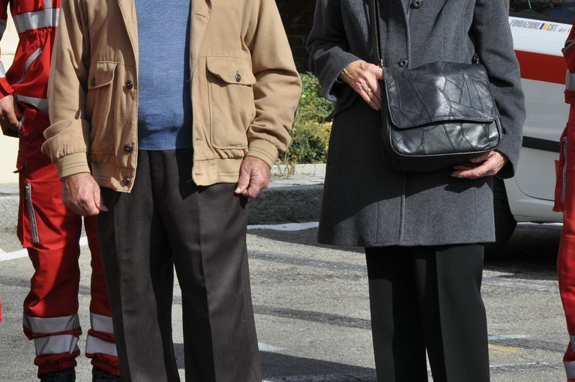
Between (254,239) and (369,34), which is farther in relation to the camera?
(254,239)

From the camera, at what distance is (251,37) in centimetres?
920

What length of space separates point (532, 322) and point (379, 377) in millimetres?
5070

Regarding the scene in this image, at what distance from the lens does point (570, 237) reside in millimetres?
10622

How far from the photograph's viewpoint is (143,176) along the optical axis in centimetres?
903

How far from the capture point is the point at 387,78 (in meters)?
8.94

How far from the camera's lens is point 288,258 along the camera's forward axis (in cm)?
1722

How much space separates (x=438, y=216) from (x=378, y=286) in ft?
1.39

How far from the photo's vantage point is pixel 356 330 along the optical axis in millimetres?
13727

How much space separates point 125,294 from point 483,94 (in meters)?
1.30

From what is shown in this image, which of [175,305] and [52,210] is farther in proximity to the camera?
[175,305]

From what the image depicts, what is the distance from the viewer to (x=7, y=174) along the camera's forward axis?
20409 millimetres

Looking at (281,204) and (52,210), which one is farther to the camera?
(281,204)

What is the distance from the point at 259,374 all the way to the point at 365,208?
66cm

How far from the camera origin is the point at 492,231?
8.99 meters

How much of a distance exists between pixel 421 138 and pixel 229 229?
28.8 inches

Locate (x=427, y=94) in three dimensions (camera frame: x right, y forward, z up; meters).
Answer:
(0.43, 8.80, 0.29)

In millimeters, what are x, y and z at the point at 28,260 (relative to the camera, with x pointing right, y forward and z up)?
(-1522, 16970, -407)

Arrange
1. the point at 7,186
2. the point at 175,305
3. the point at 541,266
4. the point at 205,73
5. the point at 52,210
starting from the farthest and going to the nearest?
the point at 7,186 → the point at 541,266 → the point at 175,305 → the point at 52,210 → the point at 205,73

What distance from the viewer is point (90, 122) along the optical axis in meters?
9.26

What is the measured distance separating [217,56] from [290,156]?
1278 centimetres

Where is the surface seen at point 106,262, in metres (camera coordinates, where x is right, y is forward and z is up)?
(-0.58, 9.26, -0.23)

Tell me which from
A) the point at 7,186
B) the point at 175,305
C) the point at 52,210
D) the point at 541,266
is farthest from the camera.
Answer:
the point at 7,186
